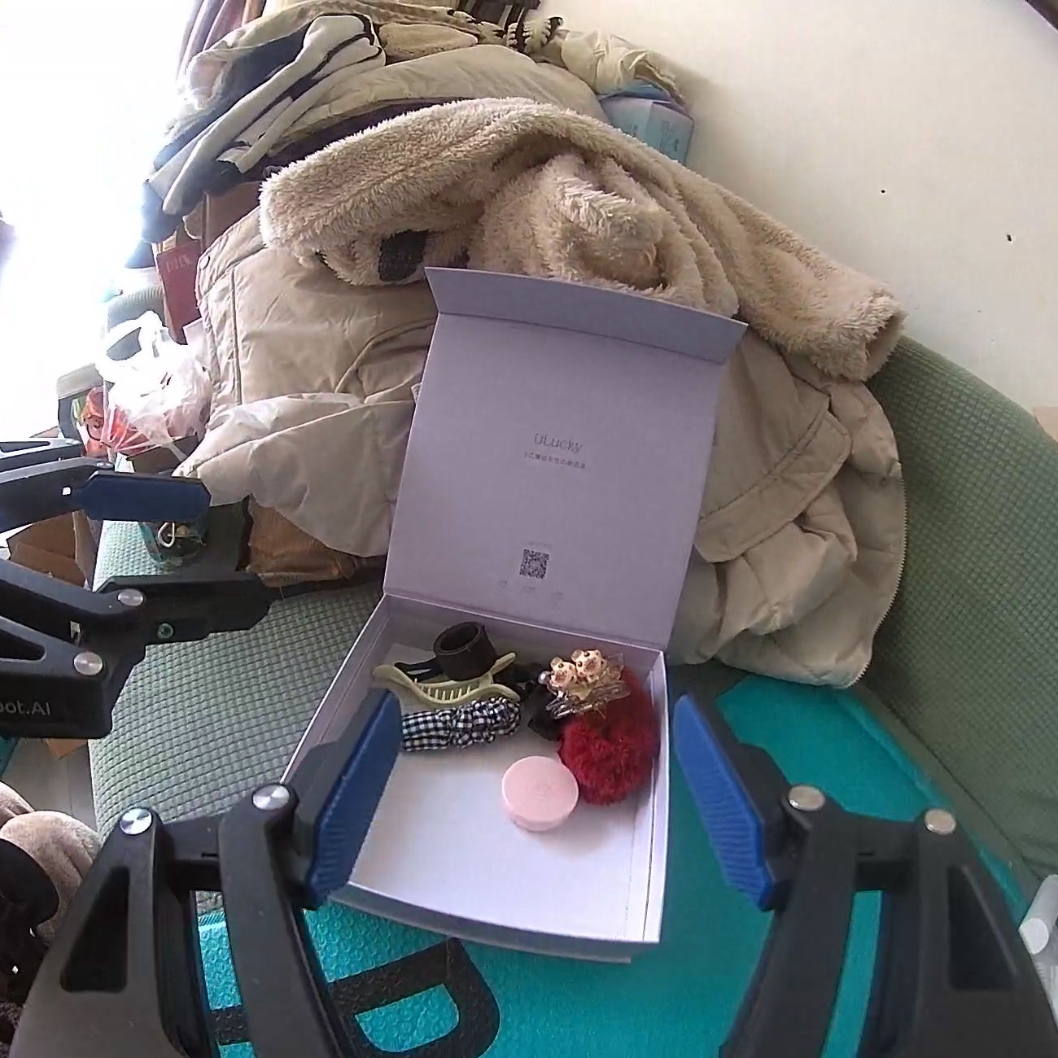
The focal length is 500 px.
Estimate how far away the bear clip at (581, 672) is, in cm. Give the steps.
Physical size: about 4.1 cm
Edge pixels: (575, 651), (592, 710)
Size in the image = sqrt((592 - 575)^2 + (710 - 651)^2) = 61 px
Depth = focal length * physical size / size in the image = 500 * 4.1 / 61 = 33.6 cm
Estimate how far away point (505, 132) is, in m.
0.270
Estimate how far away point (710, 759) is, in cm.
9.3
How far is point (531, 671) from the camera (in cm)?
38.2
